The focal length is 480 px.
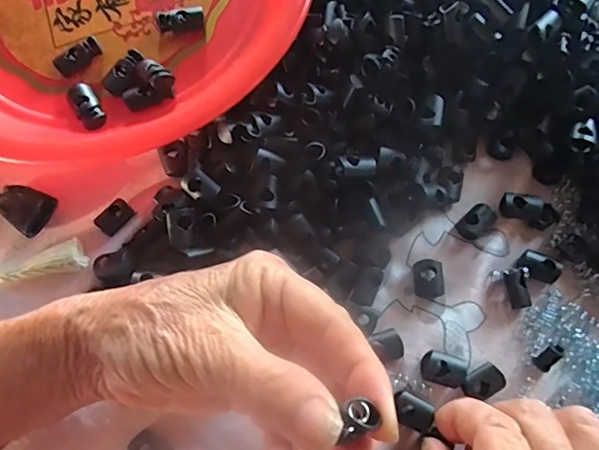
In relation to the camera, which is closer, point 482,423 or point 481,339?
point 482,423

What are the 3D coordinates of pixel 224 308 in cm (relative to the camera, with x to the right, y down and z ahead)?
(-2.9, 3.3, 18.8)

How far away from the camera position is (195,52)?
0.945 ft

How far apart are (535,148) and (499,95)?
0.039 metres

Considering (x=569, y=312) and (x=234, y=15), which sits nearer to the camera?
(x=569, y=312)

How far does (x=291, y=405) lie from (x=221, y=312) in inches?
1.84

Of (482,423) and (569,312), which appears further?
(569,312)

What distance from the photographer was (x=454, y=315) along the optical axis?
249mm

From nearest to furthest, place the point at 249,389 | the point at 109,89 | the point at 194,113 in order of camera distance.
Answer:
the point at 249,389 → the point at 194,113 → the point at 109,89

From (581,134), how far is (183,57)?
230 millimetres

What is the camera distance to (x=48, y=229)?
26.5 cm

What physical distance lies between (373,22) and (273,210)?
11.8 cm

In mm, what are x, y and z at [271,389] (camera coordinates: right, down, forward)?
(-9, 55, 160)

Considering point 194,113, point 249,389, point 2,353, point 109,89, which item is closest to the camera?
point 249,389

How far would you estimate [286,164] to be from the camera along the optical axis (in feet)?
0.872

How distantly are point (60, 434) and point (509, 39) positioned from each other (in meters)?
0.314

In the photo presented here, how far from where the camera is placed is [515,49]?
0.272 m

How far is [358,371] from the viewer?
0.552 ft

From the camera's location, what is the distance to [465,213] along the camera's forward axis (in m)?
0.272

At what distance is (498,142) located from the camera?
0.919 feet

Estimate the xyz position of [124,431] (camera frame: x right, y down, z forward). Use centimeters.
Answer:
(-8.6, 10.1, 23.6)

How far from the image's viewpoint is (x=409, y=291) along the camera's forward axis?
0.261 m

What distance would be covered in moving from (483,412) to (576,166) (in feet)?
0.487
